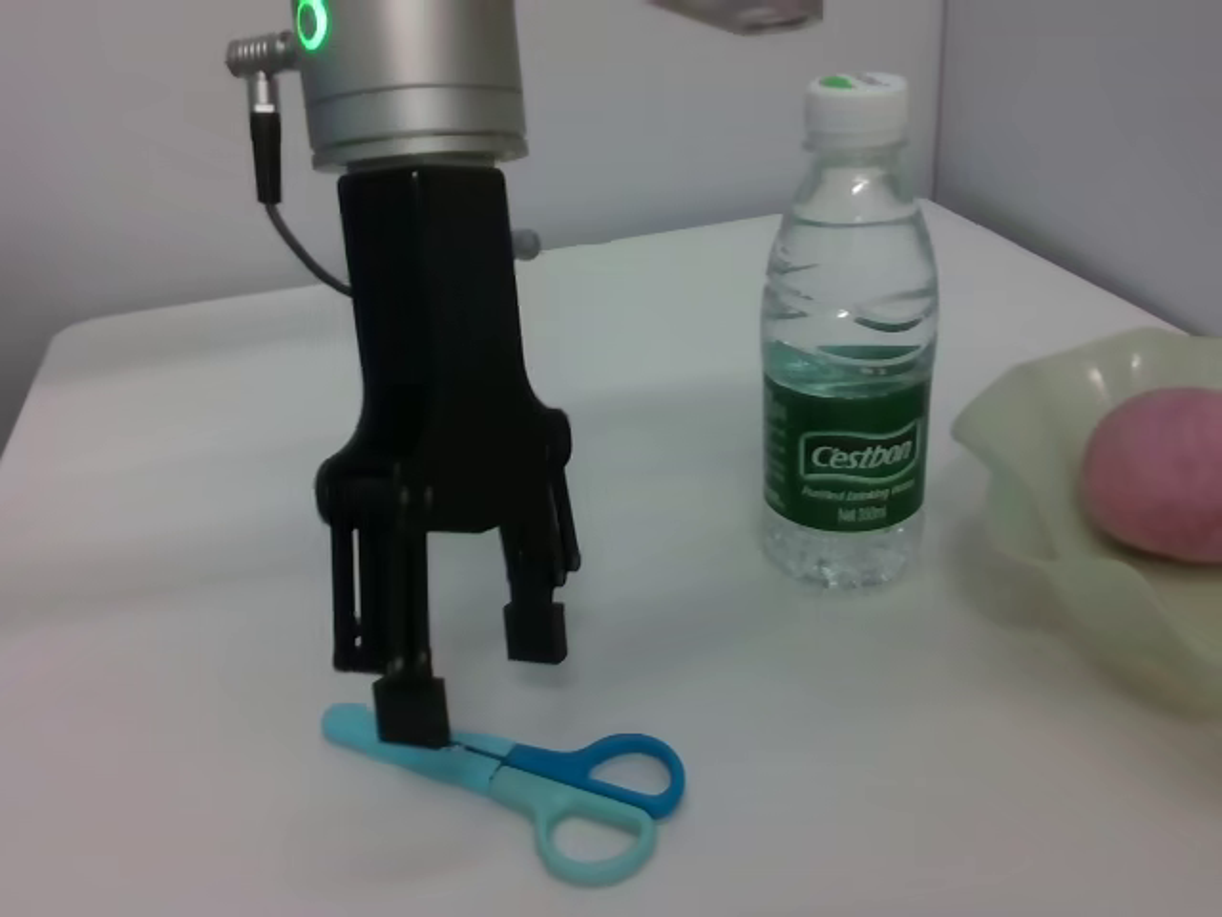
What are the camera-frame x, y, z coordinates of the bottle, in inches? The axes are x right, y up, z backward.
(2.9, 2.1, -14.8)
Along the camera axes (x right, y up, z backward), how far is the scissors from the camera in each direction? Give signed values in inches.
(-0.9, -3.8, -13.6)
